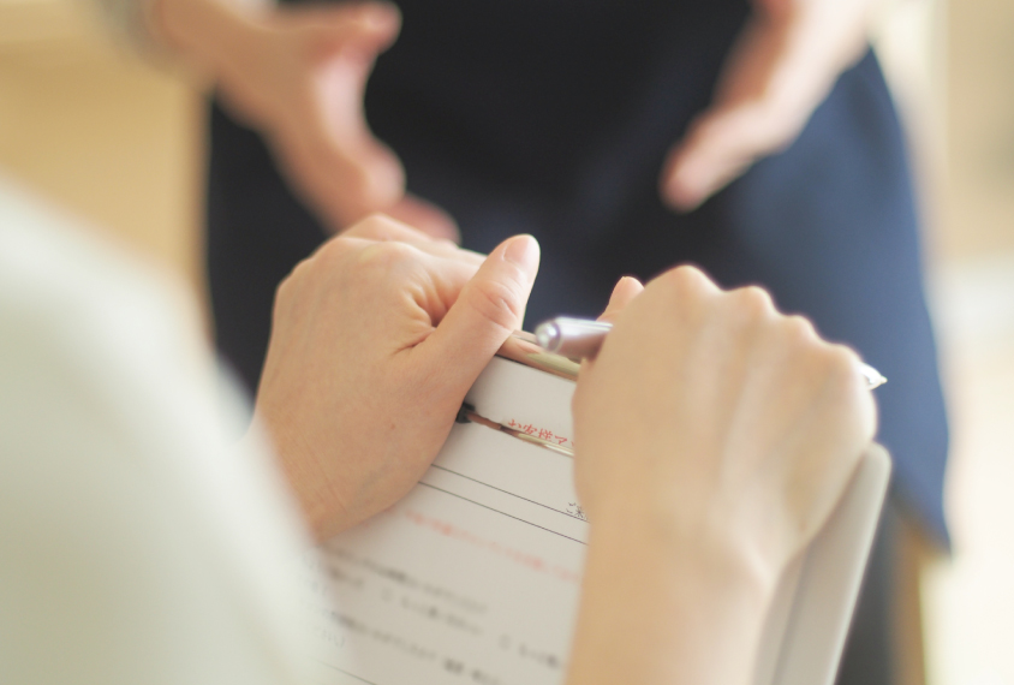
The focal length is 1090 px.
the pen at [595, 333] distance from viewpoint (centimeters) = 37
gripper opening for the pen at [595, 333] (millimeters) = 12
